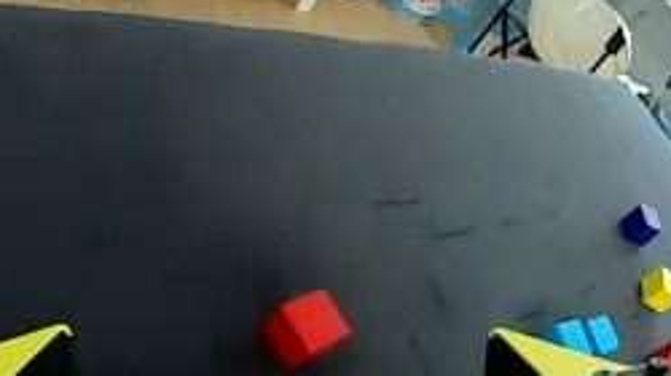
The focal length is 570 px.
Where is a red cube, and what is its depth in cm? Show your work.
Pixel: (310, 326)
Opposite edges: (271, 345), (338, 312)
Size in pixels = sqrt((338 - 271)^2 + (345 - 312)^2) = 75 px
Real size: about 4.0 cm
Depth = focal length * real size / size in pixels = 570 * 4.0 / 75 = 30.4 cm
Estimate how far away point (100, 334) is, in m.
0.261
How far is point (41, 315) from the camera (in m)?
0.254
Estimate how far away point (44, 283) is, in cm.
26.6
